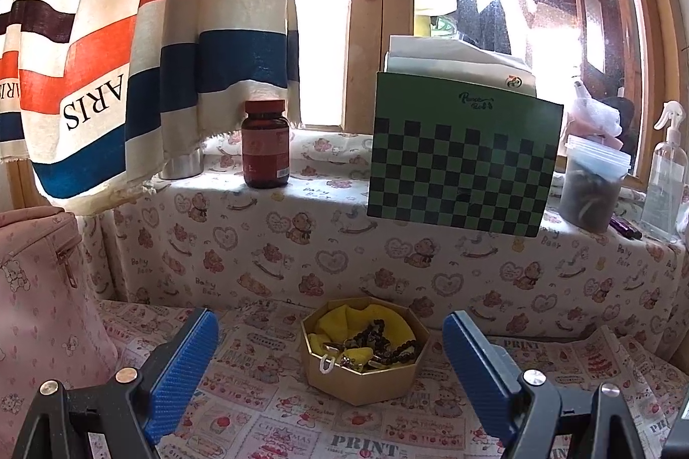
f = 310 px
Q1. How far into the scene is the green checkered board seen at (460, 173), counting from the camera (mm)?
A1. 250 mm

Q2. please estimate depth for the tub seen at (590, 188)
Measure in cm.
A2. 26.2 cm

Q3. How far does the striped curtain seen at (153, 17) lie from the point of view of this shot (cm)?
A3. 22.1 cm

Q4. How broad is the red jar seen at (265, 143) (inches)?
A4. 2.2 in

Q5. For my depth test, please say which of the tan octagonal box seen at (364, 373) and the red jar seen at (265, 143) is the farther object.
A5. the red jar

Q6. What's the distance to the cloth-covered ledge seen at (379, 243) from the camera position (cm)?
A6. 32.0 cm

